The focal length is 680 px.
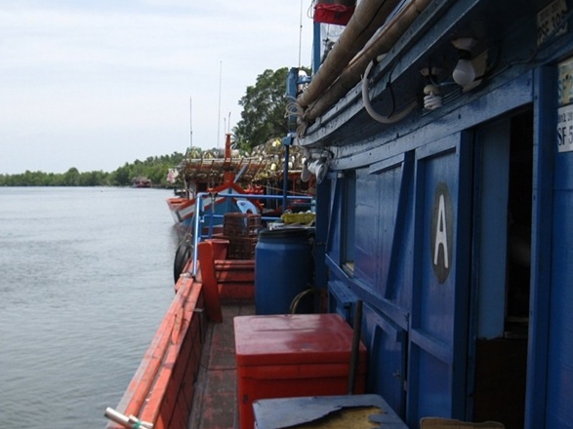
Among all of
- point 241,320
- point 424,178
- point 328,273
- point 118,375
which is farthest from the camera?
point 118,375

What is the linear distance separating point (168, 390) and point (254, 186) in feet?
95.3

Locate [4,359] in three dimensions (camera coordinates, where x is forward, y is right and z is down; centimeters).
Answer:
(1320, -565, 291)

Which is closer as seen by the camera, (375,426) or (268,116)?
(375,426)

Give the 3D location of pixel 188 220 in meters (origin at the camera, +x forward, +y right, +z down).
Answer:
(39.53, -5.74, 0.37)

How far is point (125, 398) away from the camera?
423 cm

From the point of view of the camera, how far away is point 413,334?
13.0ft

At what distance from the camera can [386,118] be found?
13.1ft

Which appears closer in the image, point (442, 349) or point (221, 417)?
point (442, 349)

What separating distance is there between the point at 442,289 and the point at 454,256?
267 millimetres

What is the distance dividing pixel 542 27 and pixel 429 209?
5.09ft

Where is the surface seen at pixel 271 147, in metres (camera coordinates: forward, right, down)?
(34.78, -0.76, -3.42)

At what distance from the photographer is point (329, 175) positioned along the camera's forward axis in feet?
24.7

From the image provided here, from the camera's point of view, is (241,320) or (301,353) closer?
(301,353)

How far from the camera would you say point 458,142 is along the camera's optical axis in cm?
343

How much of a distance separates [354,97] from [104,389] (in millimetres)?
8090

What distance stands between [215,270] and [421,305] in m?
5.62

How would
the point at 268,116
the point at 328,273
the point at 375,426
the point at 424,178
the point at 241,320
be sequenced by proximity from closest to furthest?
the point at 375,426 < the point at 424,178 < the point at 241,320 < the point at 328,273 < the point at 268,116

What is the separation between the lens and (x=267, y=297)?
797 cm

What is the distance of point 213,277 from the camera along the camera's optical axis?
29.0 feet

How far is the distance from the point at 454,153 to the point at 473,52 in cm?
66

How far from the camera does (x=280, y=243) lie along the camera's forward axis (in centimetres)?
798

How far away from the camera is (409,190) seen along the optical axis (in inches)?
169
